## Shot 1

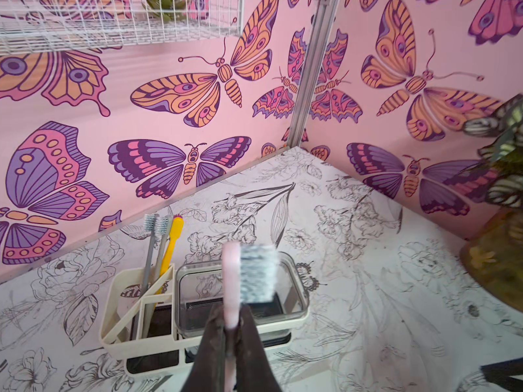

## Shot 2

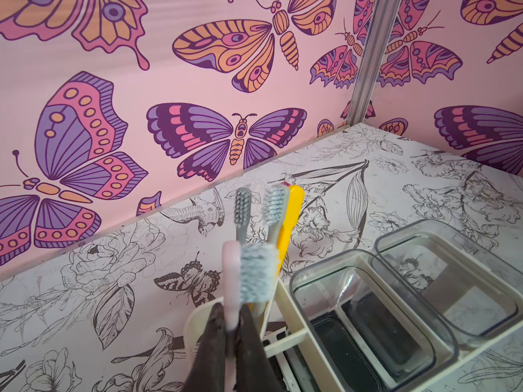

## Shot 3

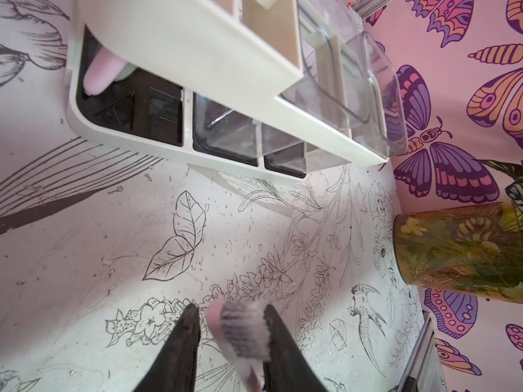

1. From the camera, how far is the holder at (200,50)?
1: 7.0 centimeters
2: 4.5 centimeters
1
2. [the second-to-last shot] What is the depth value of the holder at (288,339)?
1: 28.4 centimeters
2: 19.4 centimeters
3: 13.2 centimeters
3
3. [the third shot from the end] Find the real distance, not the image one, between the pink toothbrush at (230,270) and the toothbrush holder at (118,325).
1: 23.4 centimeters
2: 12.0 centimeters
1
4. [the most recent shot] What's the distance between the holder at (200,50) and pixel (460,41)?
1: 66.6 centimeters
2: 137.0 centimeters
1
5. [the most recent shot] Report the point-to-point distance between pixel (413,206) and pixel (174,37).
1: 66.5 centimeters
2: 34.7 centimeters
1
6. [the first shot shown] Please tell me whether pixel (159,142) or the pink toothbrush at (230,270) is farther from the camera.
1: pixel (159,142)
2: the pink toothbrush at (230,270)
1
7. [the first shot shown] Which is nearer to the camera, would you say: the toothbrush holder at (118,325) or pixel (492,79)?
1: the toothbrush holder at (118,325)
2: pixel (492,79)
1
